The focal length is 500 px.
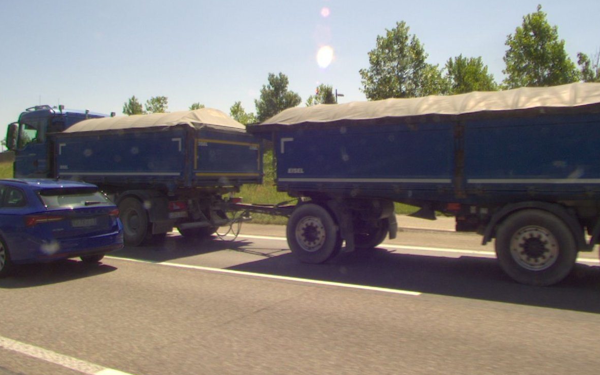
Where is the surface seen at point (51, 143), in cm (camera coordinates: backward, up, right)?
(-1287, 108, -638)

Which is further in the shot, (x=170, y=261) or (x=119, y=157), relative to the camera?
(x=119, y=157)

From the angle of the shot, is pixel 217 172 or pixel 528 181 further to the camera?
pixel 217 172

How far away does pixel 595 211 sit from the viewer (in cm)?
683

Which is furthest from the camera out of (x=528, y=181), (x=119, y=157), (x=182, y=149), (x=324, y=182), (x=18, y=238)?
(x=119, y=157)

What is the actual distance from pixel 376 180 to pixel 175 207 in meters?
4.68

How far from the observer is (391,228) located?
10.1 meters

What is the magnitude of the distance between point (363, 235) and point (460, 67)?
40.9 meters

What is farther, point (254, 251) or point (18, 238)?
point (254, 251)

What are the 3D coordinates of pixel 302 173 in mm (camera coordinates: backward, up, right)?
(-8729, 240, 47)

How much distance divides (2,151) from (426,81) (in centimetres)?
7030

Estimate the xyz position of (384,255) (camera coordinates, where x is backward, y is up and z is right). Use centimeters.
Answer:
(-969, -125, 163)

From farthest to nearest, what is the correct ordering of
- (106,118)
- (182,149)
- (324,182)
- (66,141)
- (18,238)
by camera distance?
(106,118) > (66,141) > (182,149) > (324,182) > (18,238)

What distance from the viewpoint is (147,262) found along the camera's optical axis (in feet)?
28.9

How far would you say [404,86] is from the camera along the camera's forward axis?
41027mm

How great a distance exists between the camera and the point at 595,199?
659 centimetres

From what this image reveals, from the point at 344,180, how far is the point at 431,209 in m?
1.43

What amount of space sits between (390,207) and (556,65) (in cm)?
2915

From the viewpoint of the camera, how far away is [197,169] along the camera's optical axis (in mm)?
10161

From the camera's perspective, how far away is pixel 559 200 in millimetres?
6902

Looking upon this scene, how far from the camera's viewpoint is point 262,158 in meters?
12.1

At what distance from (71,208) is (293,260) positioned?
3.82m

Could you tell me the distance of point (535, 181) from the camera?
6.70 meters
